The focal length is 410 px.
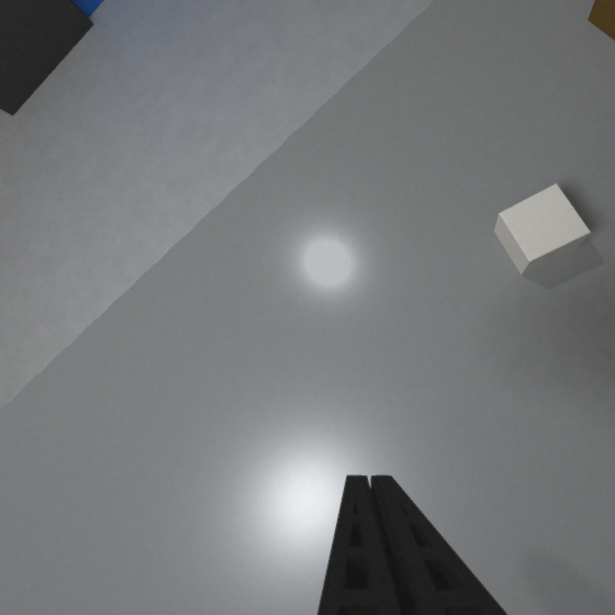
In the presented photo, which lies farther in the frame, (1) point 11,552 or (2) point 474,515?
(1) point 11,552

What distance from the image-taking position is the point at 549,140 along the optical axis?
22.2cm

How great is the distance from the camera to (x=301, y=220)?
0.870 feet

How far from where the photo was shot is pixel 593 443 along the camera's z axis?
195mm

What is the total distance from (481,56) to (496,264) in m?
0.126

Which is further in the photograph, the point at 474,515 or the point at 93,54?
the point at 93,54

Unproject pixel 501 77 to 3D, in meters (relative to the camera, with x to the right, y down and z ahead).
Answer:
(0.111, -0.132, 0.236)

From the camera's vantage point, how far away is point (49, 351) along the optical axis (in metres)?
1.245

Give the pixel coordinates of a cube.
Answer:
(540,228)

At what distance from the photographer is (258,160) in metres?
1.094

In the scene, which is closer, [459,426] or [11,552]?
[459,426]

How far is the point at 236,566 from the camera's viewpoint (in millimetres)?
245

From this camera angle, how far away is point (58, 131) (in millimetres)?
1385

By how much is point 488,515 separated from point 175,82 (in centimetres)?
138.6

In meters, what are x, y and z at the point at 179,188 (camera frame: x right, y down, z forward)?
(-0.365, -0.340, 1.171)

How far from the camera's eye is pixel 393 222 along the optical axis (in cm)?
24.4

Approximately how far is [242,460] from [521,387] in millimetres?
165

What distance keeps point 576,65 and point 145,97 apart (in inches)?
52.68
